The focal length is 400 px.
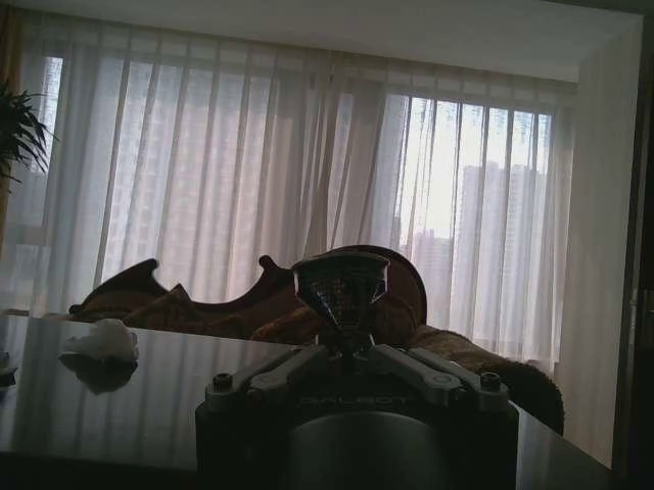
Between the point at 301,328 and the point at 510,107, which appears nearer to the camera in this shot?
the point at 301,328

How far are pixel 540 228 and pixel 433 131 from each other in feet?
3.162

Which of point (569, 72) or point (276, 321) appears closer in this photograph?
point (276, 321)

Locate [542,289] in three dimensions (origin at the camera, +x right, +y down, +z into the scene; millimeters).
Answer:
(1456, 279, 2643)

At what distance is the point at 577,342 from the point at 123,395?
2.179 meters

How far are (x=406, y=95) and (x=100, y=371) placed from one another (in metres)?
2.603

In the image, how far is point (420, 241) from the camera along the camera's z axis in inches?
101.98

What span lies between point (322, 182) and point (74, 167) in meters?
1.558

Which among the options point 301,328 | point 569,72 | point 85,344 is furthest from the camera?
point 569,72

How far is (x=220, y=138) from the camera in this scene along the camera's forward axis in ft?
8.310

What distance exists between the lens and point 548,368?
2.599 m

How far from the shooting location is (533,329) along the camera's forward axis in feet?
8.619

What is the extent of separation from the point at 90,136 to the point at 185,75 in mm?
711

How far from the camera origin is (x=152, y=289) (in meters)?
1.882

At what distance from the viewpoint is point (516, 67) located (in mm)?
2340

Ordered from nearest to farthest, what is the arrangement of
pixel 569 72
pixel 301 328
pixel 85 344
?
1. pixel 85 344
2. pixel 301 328
3. pixel 569 72

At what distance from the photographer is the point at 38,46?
249.2 centimetres

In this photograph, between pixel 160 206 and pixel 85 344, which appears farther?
pixel 160 206

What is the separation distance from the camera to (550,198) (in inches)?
105.08

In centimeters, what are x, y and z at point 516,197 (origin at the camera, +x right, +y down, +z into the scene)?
(128.3, -33.3, 264.2)

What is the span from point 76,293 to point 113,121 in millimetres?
1098

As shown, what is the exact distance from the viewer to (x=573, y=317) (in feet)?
6.604

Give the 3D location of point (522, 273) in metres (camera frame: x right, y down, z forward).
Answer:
(1.312, 0.168, 2.619)
